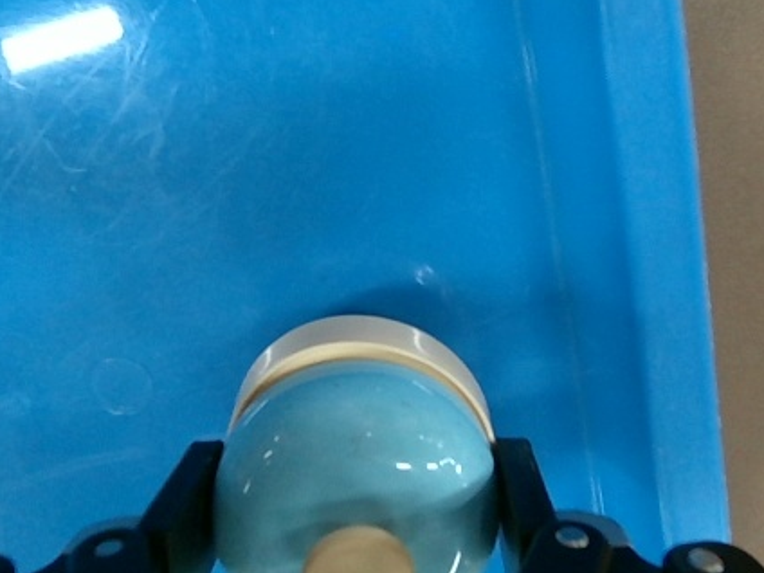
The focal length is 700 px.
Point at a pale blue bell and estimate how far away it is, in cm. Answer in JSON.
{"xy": [355, 510], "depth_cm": 12.3}
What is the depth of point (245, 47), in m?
0.15
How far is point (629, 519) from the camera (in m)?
0.17
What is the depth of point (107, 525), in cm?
11.9
